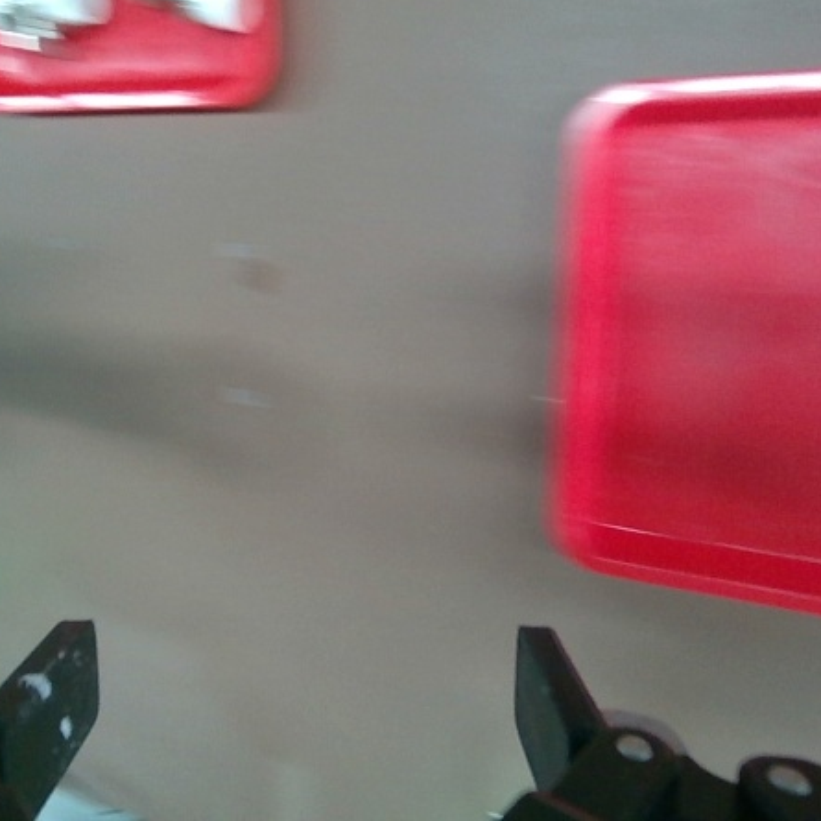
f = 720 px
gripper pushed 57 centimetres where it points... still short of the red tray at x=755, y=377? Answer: No
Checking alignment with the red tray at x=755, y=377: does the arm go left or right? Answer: Right
